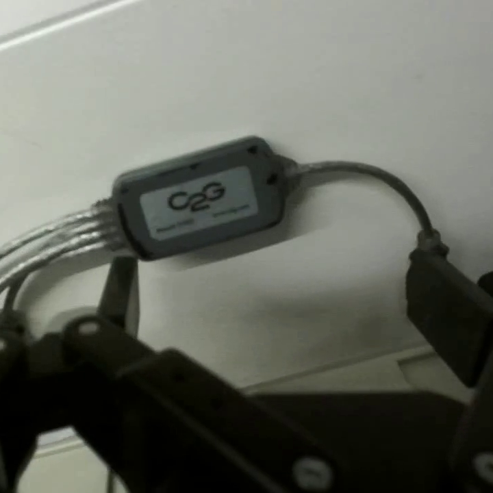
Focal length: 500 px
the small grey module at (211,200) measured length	4cm.
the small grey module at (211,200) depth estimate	17cm.
